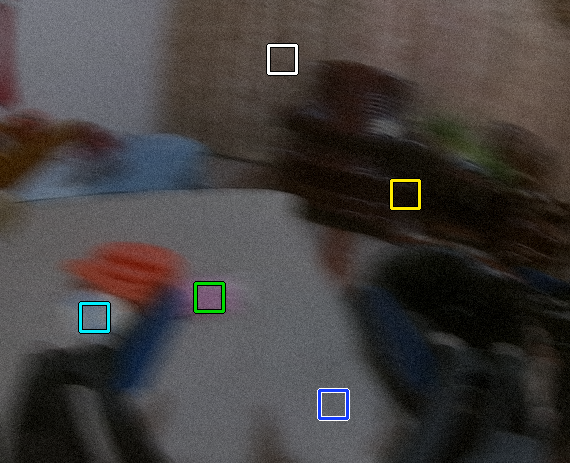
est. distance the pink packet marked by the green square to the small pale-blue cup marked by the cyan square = 13.7 cm
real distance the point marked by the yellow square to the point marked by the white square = 149.4 cm
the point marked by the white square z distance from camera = 175.6 cm
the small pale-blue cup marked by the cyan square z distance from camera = 19.9 cm
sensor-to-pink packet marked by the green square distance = 27.2 cm
